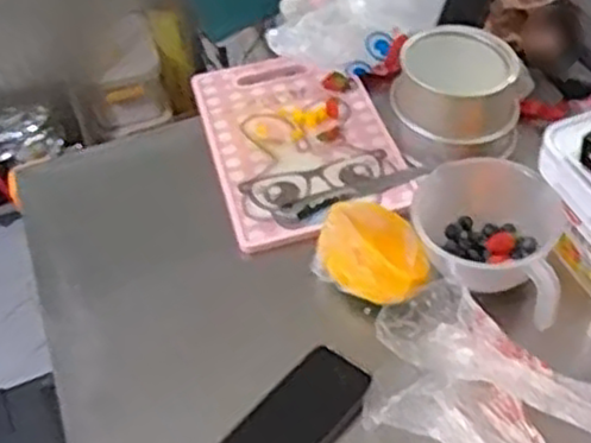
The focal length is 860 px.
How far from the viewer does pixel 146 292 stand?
3.223 feet

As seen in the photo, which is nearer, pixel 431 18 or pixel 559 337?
pixel 559 337

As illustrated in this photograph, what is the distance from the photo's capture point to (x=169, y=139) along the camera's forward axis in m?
1.212

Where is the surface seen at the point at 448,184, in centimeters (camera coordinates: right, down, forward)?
(16.8, -4.0, 92.4)

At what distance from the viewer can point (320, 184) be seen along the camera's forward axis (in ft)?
3.368

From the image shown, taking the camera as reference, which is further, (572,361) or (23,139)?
(23,139)

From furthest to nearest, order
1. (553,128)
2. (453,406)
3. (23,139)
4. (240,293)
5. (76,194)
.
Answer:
1. (23,139)
2. (76,194)
3. (240,293)
4. (553,128)
5. (453,406)

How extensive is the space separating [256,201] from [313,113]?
0.169 m

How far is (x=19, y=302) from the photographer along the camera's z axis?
1.867 meters

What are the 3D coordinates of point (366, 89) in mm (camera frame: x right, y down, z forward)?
(99, -183, 1175)

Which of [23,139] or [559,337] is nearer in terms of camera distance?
[559,337]

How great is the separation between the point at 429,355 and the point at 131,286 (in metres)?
0.371

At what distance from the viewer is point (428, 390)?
0.775m

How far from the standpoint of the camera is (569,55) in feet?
4.043

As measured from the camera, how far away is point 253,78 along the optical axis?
3.982ft

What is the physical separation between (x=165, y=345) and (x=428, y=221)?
31.0 centimetres

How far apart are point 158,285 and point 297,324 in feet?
0.588

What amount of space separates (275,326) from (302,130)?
304mm

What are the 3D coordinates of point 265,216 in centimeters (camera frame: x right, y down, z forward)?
(-3.3, -0.6, 101.0)

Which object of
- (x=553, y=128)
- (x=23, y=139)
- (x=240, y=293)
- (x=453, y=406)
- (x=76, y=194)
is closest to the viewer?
(x=453, y=406)

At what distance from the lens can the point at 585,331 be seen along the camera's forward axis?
2.997 ft

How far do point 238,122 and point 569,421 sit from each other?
23.06 inches

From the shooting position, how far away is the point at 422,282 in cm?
86.6
